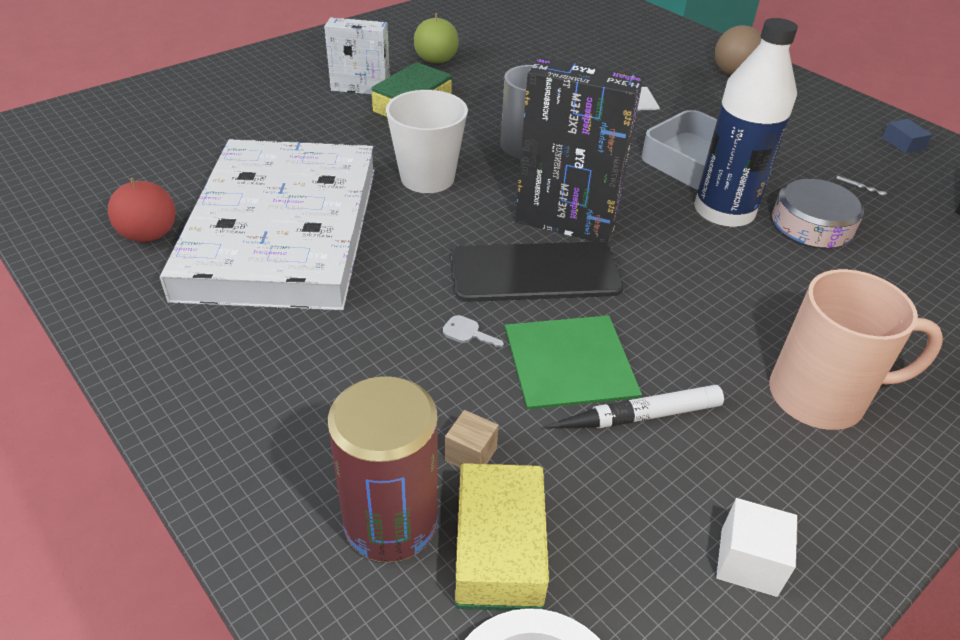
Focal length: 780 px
<question>depth of the spot at (385, 77)
Answer in a sentence.</question>
<answer>The picture puts the spot at (385, 77) at a depth of 99.7 cm.</answer>
<question>How much distance separates the camera from the key at (467, 331)? Answer in a sentence.</question>
<answer>Judging by eye, the key at (467, 331) is 69.6 cm from the camera.</answer>
<question>What's the spatial distance between the tile at (570, 362) and the box at (575, 147)? Answer in a sentence.</question>
<answer>The box at (575, 147) lies at a distance from the tile at (570, 362) of about 21.2 cm.</answer>
<question>Checking: how far is the key at (467, 331) from the phone at (535, 271)? Answer in a sentence.</question>
<answer>The Euclidean distance from the key at (467, 331) to the phone at (535, 271) measures 10.3 cm.</answer>
